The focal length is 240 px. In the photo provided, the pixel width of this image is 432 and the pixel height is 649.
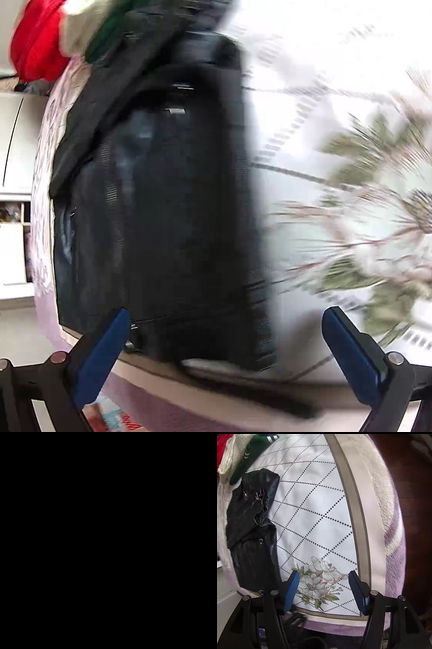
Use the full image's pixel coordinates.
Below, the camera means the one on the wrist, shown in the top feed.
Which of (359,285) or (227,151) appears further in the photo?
(227,151)

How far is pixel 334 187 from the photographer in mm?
111

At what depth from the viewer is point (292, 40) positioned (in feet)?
0.423

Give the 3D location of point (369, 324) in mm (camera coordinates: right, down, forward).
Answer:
(78, 53, 92)

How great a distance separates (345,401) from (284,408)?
0.043 m

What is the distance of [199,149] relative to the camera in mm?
164

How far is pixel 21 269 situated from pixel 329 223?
6.095 ft

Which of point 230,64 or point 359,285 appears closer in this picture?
point 359,285

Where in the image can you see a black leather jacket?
(161, 209)

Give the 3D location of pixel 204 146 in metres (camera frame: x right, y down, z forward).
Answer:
(-0.008, -0.049, 0.161)

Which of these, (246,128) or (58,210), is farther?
(58,210)

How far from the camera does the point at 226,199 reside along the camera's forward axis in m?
0.148

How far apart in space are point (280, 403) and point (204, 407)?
0.078 metres

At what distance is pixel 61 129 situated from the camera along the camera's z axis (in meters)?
0.530

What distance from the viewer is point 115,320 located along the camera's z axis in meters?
0.092

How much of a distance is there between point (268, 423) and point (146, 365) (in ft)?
0.479

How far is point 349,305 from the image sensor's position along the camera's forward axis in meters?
0.101

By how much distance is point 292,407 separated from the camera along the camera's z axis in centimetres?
10.9
